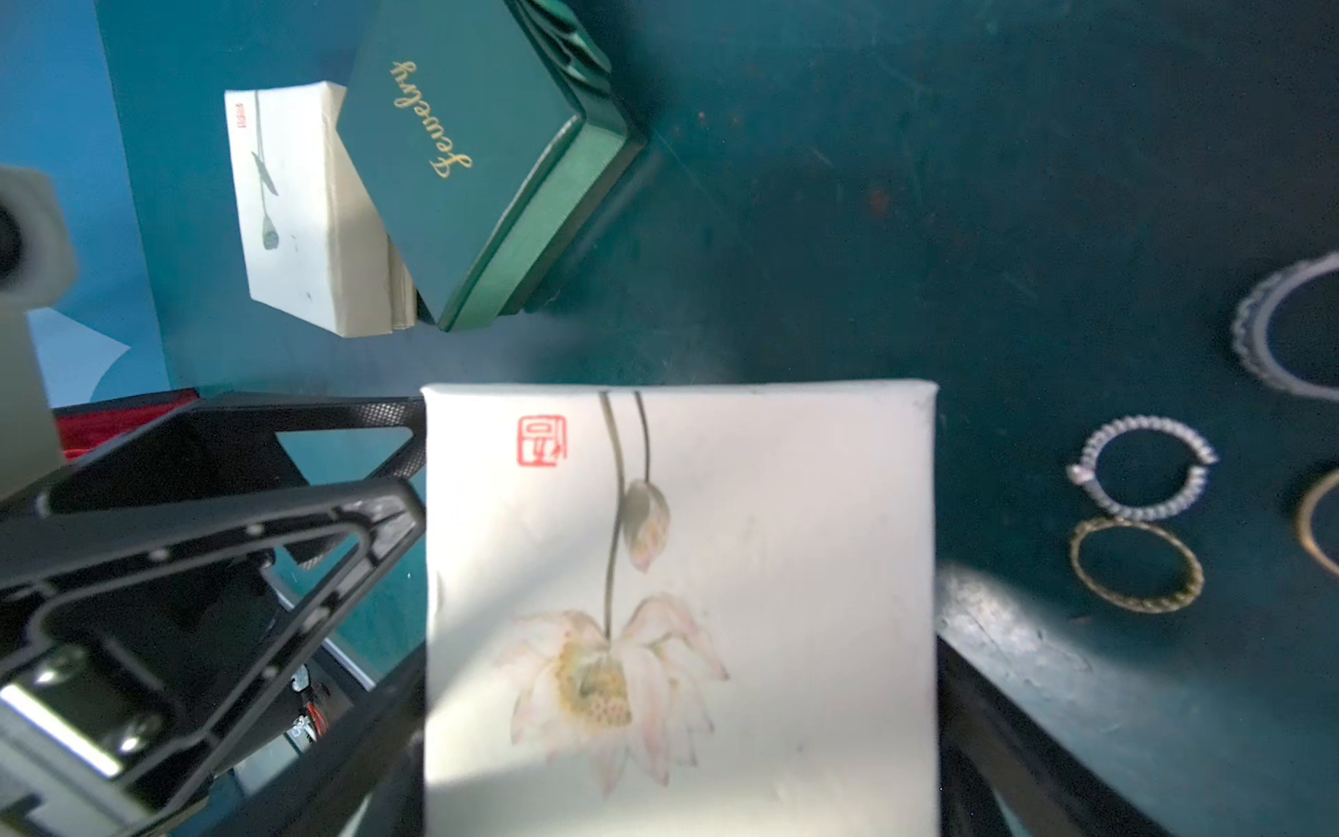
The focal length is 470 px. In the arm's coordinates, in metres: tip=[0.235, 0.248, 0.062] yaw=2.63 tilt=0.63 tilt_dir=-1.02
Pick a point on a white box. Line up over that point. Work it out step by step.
White box: at (681, 655)
Where the gripper would land: (691, 677)
Error right in the picture ≈ 0.009 m (as if seen from straight overhead; perspective puts the point's pixel left of the landing spot)
Error up in the picture ≈ 0.020 m
Picture right, in the arm's axes = (cos(yaw), sin(yaw)) = (cos(2.63), sin(2.63)) = (-0.872, 0.490)
Picture up, in the arm's axes = (-sin(yaw), cos(yaw)) = (-0.490, -0.872)
Move = error right · picture right + error up · picture up = 0.009 · (-0.872, 0.490) + 0.020 · (-0.490, -0.872) = (-0.018, -0.013) m
Target = tip + move = (0.235, 0.248) + (-0.018, -0.013) = (0.217, 0.235) m
Length of the move = √((-0.018)² + (-0.013)²) = 0.022 m
Lined up to begin with (within 0.02 m)? 0.022 ≥ 0.02, so no
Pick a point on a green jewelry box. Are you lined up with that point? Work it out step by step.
Green jewelry box: at (490, 137)
Where the gripper would land: (691, 677)
Error right in the picture ≈ -0.074 m
Error up in the picture ≈ 0.112 m
Picture right, in the arm's axes = (cos(yaw), sin(yaw)) = (cos(2.63), sin(2.63)) = (-0.872, 0.490)
Picture up, in the arm's axes = (-sin(yaw), cos(yaw)) = (-0.490, -0.872)
Move = error right · picture right + error up · picture up = -0.074 · (-0.872, 0.490) + 0.112 · (-0.490, -0.872) = (0.010, -0.134) m
Target = tip + move = (0.235, 0.248) + (0.010, -0.134) = (0.245, 0.114) m
Length of the move = √(0.010² + (-0.134)²) = 0.134 m
Lined up (within 0.02 m)? 0.134 ≥ 0.02, so no
